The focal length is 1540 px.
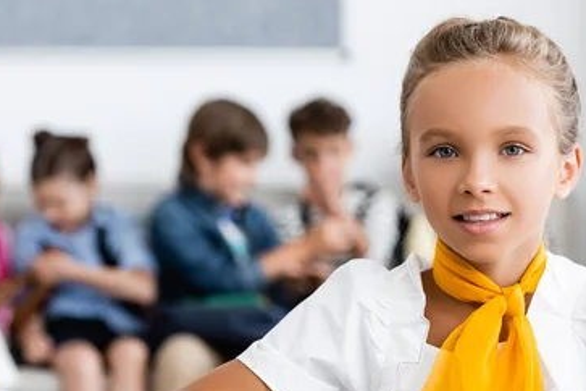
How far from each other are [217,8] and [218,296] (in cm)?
92

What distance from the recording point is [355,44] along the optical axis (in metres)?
4.09

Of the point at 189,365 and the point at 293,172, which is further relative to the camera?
the point at 293,172

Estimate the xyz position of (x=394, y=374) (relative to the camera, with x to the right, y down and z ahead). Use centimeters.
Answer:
(10, 17, 148)

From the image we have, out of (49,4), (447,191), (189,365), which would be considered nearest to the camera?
(447,191)

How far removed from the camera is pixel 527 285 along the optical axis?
1489 millimetres

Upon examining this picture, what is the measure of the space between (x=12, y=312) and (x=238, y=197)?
58 cm

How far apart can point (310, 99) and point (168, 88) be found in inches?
15.1

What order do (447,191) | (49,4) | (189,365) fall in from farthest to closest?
(49,4) → (189,365) → (447,191)

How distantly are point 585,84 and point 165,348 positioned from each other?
146cm

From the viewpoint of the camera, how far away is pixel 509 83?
4.79ft

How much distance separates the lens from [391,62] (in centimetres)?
409

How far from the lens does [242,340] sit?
11.0ft

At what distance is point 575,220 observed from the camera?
4.09 meters

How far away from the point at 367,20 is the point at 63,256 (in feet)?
3.64

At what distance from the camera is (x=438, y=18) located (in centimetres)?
408

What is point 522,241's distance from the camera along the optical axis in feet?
4.77

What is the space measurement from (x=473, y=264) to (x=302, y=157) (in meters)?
2.23

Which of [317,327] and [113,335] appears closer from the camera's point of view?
[317,327]

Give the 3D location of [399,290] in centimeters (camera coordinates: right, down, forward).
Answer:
(10, 9, 152)

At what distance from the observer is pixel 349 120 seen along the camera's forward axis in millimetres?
3687

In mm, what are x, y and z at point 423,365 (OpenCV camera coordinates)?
(126, 164, 1481)

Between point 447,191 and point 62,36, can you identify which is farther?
point 62,36
